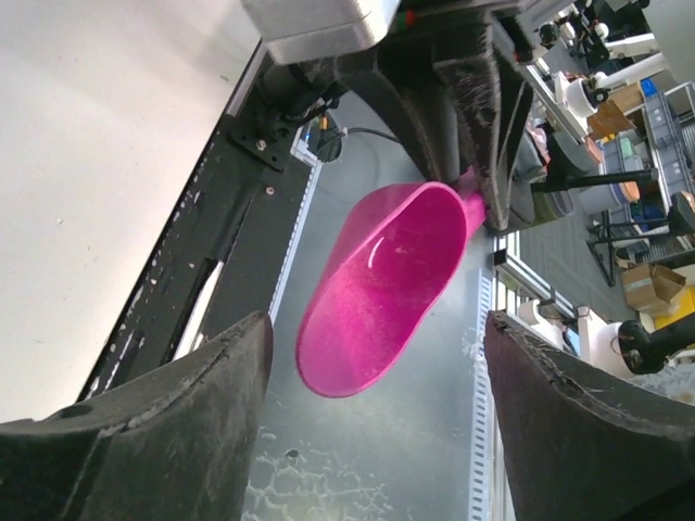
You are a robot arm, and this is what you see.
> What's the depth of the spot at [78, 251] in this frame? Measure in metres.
0.388 metres
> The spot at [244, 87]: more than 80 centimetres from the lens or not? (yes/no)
no
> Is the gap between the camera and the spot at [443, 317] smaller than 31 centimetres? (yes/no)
no
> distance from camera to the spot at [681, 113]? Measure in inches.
151.3 inches
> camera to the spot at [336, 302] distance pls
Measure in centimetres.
18.6 centimetres
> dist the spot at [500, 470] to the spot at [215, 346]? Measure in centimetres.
64.7 centimetres
